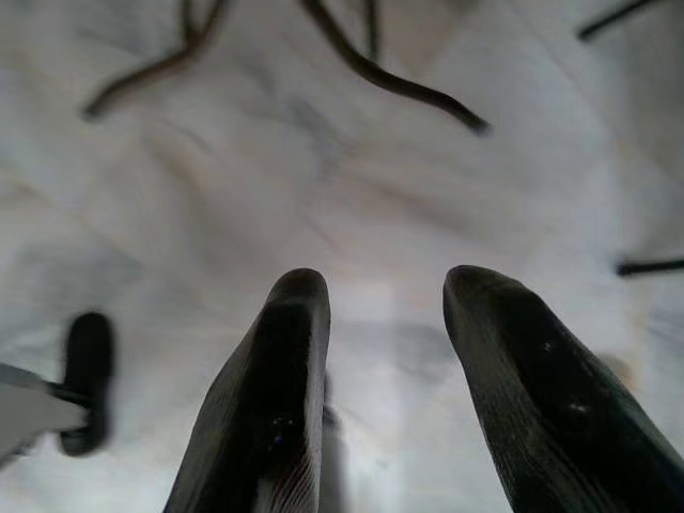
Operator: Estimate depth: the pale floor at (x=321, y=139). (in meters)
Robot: ~0.677 m
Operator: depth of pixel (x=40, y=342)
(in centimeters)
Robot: ~59.6 cm
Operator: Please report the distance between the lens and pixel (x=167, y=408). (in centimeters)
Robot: ~60.1 cm
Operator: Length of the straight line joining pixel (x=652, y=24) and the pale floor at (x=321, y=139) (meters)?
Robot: ~0.684 m
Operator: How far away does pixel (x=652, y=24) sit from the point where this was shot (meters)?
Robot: ~0.809 m
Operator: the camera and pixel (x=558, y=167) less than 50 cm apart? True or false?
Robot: false
